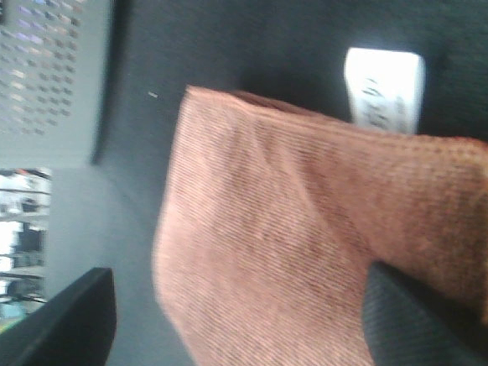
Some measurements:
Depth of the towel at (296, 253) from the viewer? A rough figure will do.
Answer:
143 millimetres
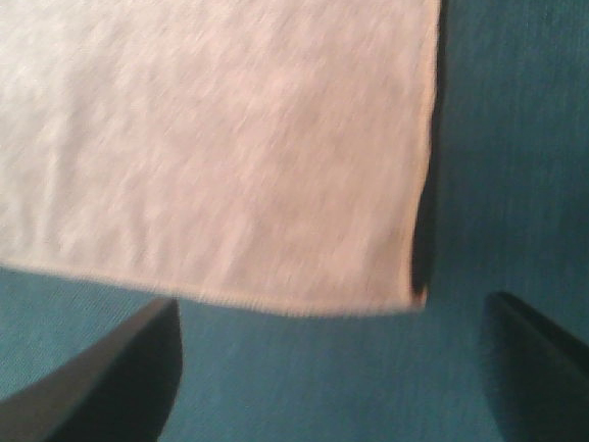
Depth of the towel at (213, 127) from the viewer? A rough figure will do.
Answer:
218 millimetres
